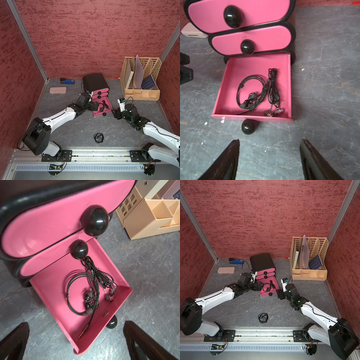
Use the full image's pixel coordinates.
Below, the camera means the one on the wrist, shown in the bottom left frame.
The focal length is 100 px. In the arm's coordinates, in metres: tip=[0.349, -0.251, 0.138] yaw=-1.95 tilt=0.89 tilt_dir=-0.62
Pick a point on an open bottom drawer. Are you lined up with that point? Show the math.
Open bottom drawer: at (52, 292)
Going straight down, the gripper lands at: (60, 319)
Gap right in the picture ≈ -0.019 m
Gap up in the picture ≈ 0.048 m
Picture right, in the arm's axes = (cos(yaw), sin(yaw)) = (cos(-1.95), sin(-1.95)) = (-0.370, -0.929)
Picture up, in the arm's axes = (-sin(yaw), cos(yaw)) = (0.929, -0.370)
Move = gap right × picture right + gap up × picture up = -0.019 × (-0.370, -0.929) + 0.048 × (0.929, -0.370) = (0.052, 0.000) m
Target = tip + move = (0.349, -0.251) + (0.052, 0.000) = (0.401, -0.251) m
Length of the move = √(0.052² + 0.000²) = 0.052 m
Lined up (within 0.02 m)? 0.052 ≥ 0.02, so no
